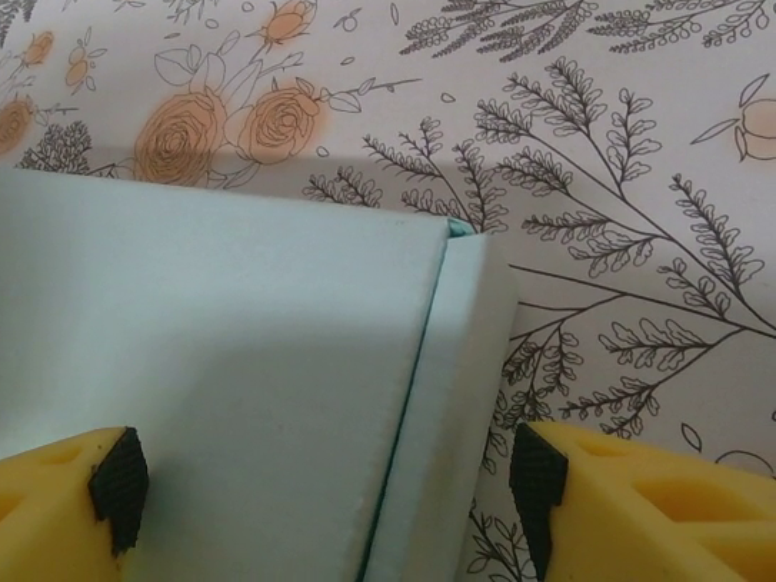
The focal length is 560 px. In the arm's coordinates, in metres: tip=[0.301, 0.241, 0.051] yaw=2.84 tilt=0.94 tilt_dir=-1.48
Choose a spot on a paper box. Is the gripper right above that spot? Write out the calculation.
Paper box: pixel (297, 353)
Spot straight below the gripper: (329, 451)
Offset right in the picture ≈ -0.002 m
Offset up in the picture ≈ 0.015 m
Picture right, in the arm's axes = (cos(yaw), sin(yaw)) = (cos(2.84), sin(2.84)) = (-0.955, 0.297)
Picture up, in the arm's axes = (-sin(yaw), cos(yaw)) = (-0.297, -0.955)
Move = offset right × picture right + offset up × picture up = -0.002 × (-0.955, 0.297) + 0.015 × (-0.297, -0.955) = (-0.003, -0.015) m
Goal = tip + move = (0.301, 0.241) + (-0.003, -0.015) = (0.298, 0.226) m
Length of the move = √((-0.003)² + (-0.015)²) = 0.015 m
Lined up (within 0.02 m)? 0.015 < 0.02, so yes
